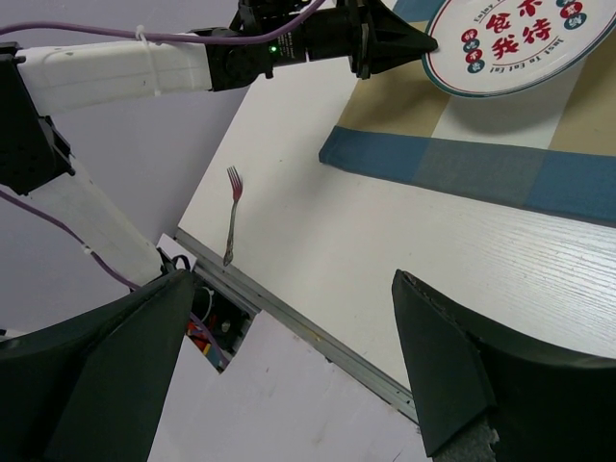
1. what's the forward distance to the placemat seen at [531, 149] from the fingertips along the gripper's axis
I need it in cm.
24
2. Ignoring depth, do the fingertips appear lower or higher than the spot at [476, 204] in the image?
Lower
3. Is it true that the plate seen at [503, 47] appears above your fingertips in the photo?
Yep
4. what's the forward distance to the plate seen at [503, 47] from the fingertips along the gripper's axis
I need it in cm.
34
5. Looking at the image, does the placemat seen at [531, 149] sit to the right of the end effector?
Yep
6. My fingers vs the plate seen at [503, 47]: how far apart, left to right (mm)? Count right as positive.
218
